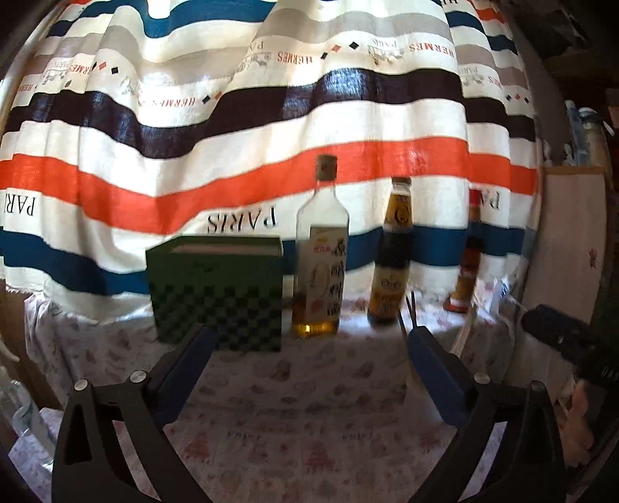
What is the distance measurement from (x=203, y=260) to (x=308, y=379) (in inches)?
9.04

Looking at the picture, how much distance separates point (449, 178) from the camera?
0.976 feet

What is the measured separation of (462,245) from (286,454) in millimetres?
415

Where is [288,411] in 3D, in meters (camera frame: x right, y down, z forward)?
(-0.033, 0.259, 0.341)

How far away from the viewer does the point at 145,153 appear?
0.299 metres

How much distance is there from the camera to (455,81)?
0.830 feet

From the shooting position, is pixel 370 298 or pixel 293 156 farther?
pixel 370 298

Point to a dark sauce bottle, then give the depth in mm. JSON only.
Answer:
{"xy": [393, 255], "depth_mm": 355}

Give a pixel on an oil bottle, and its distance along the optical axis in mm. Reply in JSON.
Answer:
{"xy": [321, 255], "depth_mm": 308}

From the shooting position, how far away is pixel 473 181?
379 mm

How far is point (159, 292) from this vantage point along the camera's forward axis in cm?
25.1

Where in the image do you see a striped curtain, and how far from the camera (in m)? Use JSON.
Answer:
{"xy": [271, 116], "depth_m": 0.303}

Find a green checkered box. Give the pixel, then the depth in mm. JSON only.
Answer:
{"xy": [219, 290], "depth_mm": 261}

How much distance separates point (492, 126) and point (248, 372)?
617 millimetres

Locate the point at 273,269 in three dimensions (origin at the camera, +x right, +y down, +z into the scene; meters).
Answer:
(-0.039, 0.013, 0.266)

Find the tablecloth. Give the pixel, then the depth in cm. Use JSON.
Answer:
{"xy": [302, 406], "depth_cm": 34.1}

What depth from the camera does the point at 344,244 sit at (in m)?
0.320

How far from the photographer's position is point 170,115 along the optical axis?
1.001 feet

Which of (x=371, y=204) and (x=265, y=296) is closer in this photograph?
(x=265, y=296)

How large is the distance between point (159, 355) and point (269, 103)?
40.5cm

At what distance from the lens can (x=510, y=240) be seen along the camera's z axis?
37.7cm
